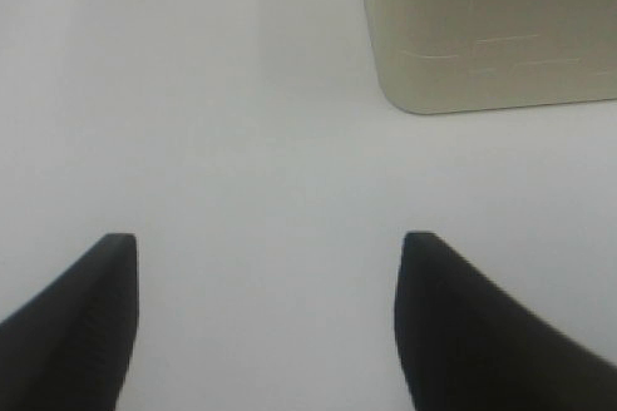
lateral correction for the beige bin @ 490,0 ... right
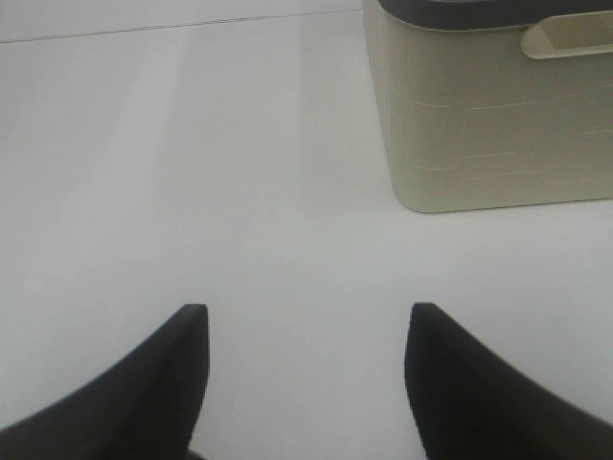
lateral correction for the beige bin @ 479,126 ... right
